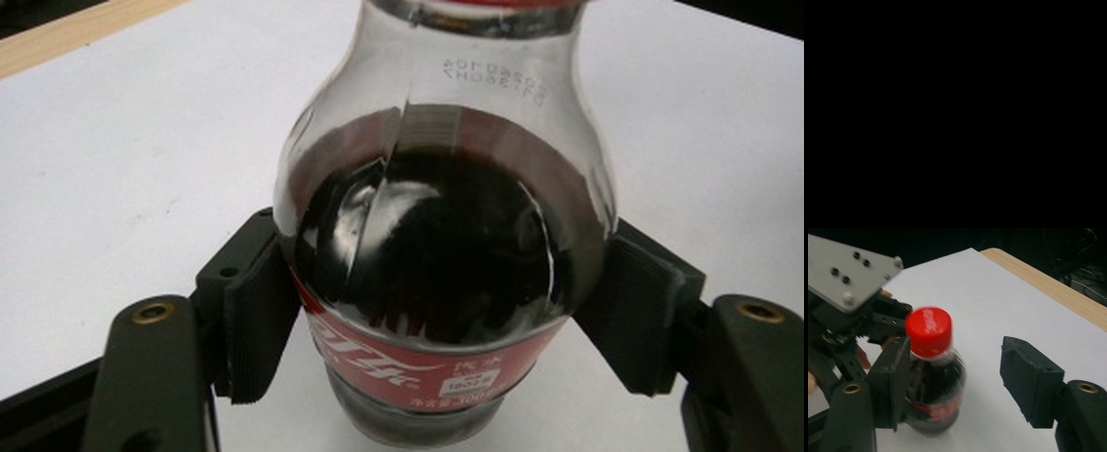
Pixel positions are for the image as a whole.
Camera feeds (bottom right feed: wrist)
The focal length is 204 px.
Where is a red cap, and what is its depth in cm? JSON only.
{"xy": [930, 332], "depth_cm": 12.6}
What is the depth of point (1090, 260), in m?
1.733
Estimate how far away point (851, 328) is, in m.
0.154
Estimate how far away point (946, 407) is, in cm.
16.2
